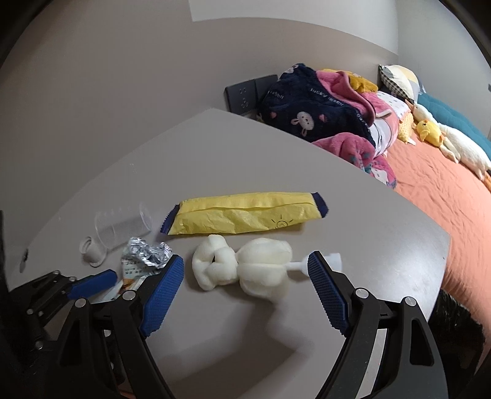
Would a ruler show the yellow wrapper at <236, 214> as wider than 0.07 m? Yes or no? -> no
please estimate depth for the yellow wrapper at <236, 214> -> 165 mm
